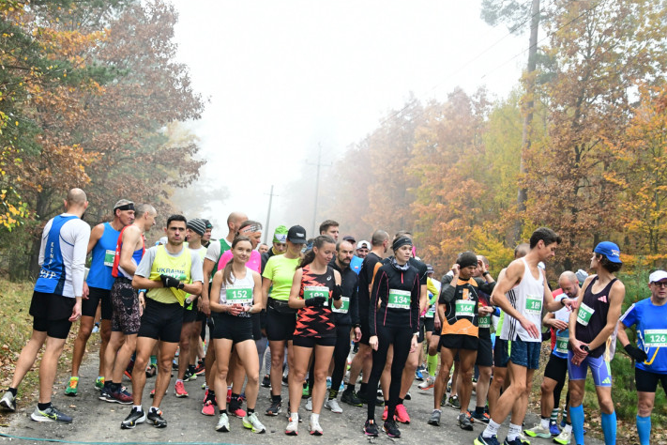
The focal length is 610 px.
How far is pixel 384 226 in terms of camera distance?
45.7 metres

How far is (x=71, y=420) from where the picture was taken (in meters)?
6.17

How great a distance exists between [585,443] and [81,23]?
20.4 m

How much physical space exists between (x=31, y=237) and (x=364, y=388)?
1297 cm

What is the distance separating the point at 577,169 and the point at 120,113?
17.6 meters

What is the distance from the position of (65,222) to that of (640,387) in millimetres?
6387

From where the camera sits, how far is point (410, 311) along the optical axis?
23.2ft

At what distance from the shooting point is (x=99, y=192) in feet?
76.2

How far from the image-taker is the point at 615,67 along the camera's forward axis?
22815 millimetres

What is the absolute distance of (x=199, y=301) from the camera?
7308 millimetres

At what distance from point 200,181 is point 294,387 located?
64832mm

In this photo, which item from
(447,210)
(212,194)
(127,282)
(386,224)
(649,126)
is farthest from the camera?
(212,194)

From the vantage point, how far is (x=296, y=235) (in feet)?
22.8

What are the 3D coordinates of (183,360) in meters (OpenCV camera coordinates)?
(-2.03, 1.87, 8.03)

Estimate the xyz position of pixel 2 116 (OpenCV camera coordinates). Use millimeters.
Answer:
(-5465, -1743, 9758)

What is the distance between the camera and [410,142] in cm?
4609

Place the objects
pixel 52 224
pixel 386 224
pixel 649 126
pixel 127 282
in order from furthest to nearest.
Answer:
pixel 386 224, pixel 649 126, pixel 127 282, pixel 52 224

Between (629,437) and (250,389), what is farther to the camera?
(629,437)

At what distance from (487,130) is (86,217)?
2296 centimetres

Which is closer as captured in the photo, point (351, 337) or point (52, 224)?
point (52, 224)

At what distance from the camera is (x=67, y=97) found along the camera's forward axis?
16339mm

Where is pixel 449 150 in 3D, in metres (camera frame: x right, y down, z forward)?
(6.71, -4.14, 35.96)

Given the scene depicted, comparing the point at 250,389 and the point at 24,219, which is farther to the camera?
the point at 24,219
